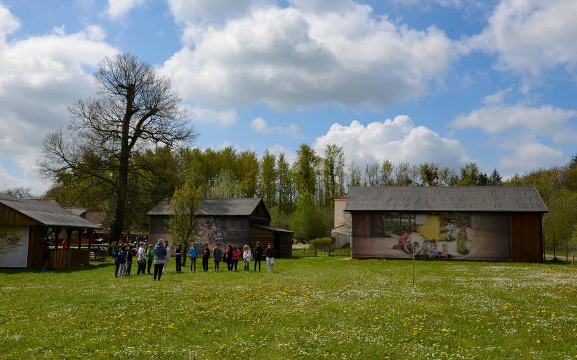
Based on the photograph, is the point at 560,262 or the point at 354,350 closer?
the point at 354,350

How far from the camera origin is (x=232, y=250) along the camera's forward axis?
27719 millimetres

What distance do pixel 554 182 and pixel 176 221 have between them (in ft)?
186

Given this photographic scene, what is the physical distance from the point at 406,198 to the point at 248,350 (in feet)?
109

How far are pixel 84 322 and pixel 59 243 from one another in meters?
46.0

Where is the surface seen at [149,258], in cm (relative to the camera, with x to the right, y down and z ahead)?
(-750, 424, 2564)

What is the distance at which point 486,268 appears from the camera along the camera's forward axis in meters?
28.7

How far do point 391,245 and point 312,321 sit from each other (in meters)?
28.0

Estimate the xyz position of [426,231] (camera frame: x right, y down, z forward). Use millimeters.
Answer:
(10988, 4117, 37750)

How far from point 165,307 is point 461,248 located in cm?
2950

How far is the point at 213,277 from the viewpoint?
22.8 metres

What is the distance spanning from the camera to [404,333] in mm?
9781

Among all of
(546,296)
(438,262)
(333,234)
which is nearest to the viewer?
(546,296)

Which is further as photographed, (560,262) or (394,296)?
(560,262)

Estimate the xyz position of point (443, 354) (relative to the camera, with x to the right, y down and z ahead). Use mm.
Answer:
(2681, 3021, 8195)

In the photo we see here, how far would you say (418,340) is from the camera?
361 inches

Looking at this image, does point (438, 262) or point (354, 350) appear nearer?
point (354, 350)

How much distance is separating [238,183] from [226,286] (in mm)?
54010

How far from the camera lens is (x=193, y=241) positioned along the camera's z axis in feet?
124

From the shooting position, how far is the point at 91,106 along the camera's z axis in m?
40.7

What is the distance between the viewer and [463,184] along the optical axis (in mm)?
71750

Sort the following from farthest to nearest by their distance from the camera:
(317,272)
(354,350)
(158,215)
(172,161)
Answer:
(172,161)
(158,215)
(317,272)
(354,350)

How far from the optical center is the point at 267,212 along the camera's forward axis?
157ft
